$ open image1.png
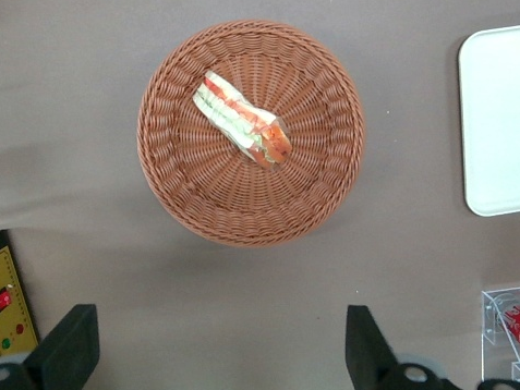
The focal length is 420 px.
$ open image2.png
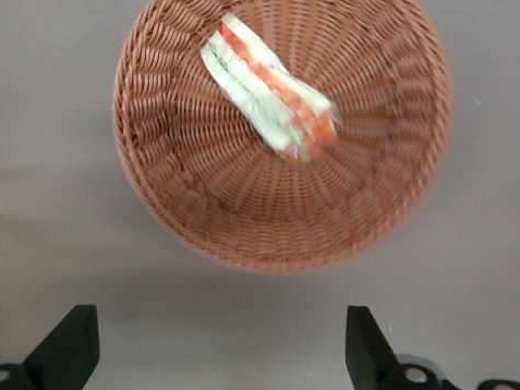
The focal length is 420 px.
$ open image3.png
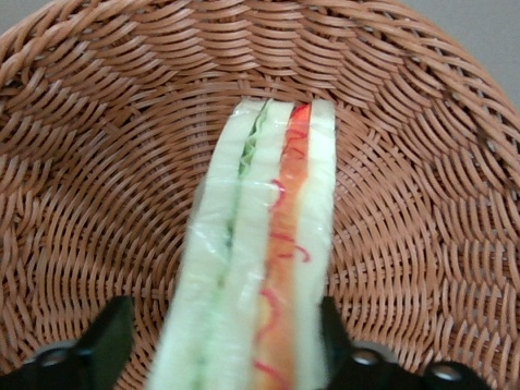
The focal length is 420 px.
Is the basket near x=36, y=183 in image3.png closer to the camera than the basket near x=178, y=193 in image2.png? yes
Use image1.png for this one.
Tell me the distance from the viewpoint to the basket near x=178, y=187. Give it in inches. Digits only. 22.7
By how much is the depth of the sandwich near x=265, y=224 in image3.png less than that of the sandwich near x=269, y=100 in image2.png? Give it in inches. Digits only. 6.5
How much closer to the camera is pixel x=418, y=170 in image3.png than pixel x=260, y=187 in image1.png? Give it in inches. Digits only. 15.1
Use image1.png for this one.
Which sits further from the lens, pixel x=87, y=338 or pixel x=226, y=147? pixel x=226, y=147
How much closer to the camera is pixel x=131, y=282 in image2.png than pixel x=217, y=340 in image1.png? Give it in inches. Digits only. 7.2
